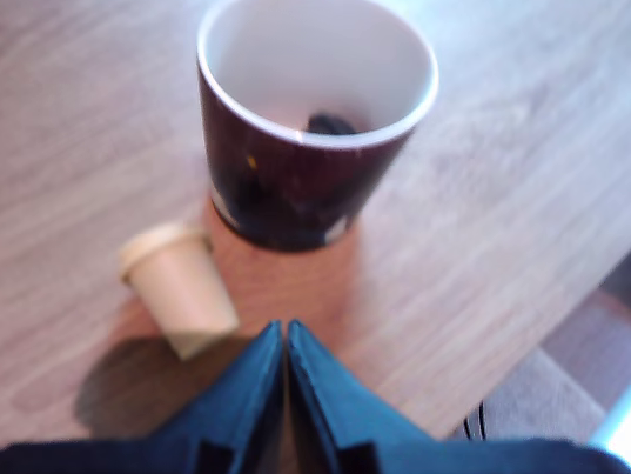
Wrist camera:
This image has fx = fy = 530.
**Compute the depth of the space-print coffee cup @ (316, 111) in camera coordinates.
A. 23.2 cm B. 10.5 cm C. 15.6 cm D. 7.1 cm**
A.

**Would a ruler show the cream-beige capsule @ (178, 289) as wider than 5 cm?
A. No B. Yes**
A.

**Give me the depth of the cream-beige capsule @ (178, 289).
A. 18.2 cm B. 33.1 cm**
A.

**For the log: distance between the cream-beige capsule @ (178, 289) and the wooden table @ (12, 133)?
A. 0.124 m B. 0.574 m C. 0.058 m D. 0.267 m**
A.

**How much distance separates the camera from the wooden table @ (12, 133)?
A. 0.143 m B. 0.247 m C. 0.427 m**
B.

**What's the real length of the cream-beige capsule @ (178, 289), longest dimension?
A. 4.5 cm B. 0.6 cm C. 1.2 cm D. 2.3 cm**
A.

